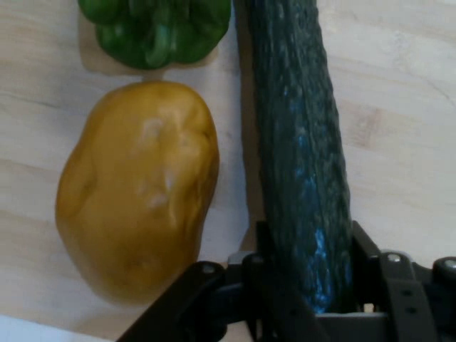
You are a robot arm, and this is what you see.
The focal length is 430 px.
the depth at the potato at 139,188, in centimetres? ~15.6 centimetres.
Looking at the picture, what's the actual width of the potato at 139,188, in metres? ~0.059 metres.
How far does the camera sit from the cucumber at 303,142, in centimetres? ~15.4 centimetres.
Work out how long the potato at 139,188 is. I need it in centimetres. ~10.1 centimetres.
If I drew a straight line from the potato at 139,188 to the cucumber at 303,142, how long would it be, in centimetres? ~6.1 centimetres.
